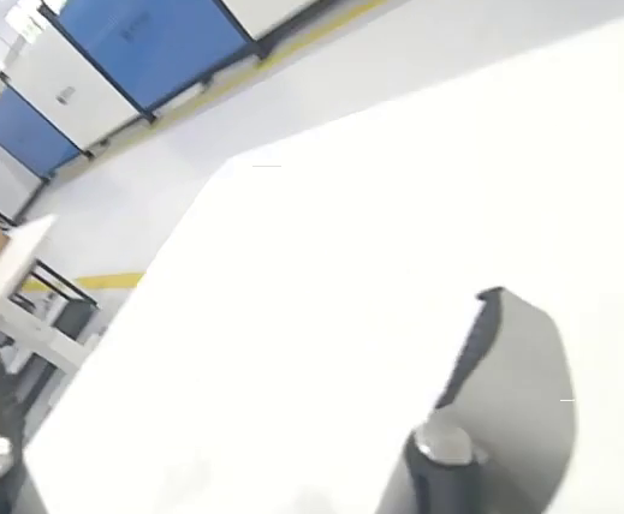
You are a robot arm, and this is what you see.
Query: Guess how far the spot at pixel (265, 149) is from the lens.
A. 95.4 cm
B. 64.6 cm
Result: B
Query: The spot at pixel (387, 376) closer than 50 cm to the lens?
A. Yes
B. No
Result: A
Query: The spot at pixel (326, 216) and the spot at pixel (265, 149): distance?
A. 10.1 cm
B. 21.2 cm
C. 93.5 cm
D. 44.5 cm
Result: B
